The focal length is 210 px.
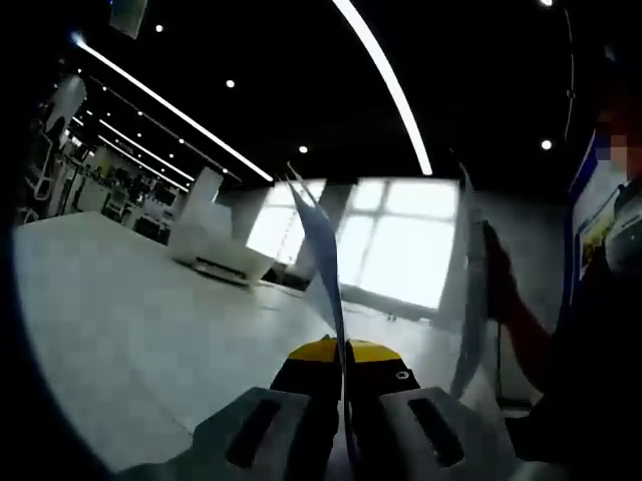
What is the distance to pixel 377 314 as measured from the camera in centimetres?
154.9

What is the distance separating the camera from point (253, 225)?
183.40 inches

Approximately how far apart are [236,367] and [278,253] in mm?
3797

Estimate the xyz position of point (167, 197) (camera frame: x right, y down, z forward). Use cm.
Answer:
(-478.6, -120.9, 432.1)

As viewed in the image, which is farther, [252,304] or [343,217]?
[343,217]

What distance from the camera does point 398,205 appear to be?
2963 mm

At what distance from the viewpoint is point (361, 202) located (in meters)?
3.332

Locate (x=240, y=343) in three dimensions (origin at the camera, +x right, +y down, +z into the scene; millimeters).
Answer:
(-140, 143, 249)

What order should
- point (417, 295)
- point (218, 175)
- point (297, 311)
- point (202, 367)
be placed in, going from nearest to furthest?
point (202, 367) → point (297, 311) → point (417, 295) → point (218, 175)

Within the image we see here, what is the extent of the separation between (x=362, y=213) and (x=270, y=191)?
8.961 feet

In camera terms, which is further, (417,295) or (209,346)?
(417,295)

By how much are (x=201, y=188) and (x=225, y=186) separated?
146.6 cm

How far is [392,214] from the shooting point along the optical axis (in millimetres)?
2960

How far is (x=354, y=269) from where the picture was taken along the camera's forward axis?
2.935m

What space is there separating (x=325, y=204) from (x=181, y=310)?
3547 millimetres

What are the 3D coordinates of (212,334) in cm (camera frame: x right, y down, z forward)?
(-17.5, 12.7, 23.1)

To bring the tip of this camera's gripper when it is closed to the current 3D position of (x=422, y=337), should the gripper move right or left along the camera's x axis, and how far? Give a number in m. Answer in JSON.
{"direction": "right", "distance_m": 0.415}

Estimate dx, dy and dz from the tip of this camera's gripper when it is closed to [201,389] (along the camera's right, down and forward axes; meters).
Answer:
(-0.112, 0.072, -0.010)

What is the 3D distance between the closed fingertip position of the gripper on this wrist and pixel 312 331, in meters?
0.403

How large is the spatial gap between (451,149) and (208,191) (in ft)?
18.781

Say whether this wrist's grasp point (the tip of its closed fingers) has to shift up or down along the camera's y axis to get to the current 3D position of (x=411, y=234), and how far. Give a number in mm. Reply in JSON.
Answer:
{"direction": "up", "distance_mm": 137}

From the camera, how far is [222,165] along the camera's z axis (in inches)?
189.18

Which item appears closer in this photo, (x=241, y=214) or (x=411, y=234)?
(x=411, y=234)

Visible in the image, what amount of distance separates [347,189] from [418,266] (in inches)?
72.02

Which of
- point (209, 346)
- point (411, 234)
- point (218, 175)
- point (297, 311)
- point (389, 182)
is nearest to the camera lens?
point (209, 346)

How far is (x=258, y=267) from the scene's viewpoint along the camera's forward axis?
0.829 meters

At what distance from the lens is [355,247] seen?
306.5 cm
